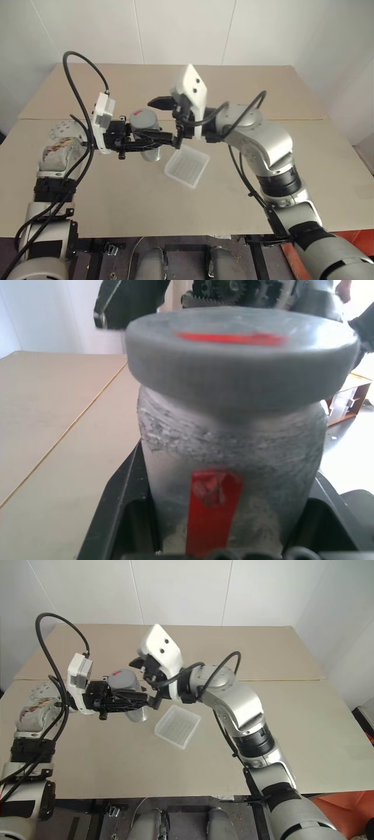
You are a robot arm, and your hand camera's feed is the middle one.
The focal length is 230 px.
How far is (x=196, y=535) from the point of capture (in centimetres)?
5.8

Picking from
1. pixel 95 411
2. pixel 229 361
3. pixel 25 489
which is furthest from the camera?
pixel 95 411

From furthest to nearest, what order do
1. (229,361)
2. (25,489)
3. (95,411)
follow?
(95,411)
(25,489)
(229,361)

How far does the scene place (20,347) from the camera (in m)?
0.798

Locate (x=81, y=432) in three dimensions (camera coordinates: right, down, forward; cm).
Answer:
(-17.4, 1.9, 37.7)

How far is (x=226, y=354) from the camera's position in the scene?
0.049 metres

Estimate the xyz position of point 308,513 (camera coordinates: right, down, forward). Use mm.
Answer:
(33, 25, 62)

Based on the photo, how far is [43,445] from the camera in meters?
0.347

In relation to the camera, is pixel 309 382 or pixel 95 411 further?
pixel 95 411

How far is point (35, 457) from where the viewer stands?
0.326 m

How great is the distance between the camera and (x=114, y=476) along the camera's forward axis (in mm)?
66

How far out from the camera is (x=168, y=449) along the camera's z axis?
55 millimetres

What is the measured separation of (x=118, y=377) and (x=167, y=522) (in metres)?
0.551

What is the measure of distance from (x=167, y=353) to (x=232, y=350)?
1.5 centimetres

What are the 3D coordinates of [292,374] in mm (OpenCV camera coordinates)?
(23, -10, 50)

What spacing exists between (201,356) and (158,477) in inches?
1.22

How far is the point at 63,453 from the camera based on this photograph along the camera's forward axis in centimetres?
33.4

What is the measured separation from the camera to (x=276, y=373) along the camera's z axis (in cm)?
4.9

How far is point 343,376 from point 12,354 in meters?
0.943

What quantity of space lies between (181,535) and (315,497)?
0.037m

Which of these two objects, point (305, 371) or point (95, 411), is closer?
point (305, 371)

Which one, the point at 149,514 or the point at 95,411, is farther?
the point at 95,411
